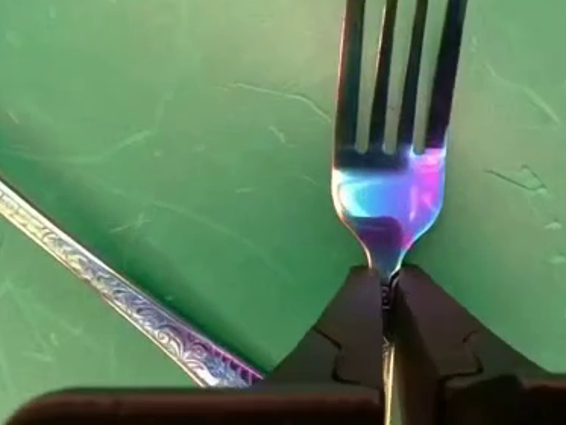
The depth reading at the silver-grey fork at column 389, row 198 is 106mm.
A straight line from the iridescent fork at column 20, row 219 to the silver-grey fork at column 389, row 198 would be 89mm long.
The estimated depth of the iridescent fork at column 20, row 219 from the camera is 124mm.
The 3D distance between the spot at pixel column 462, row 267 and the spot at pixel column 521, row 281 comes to 14mm.
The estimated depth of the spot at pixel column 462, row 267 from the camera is 111mm.
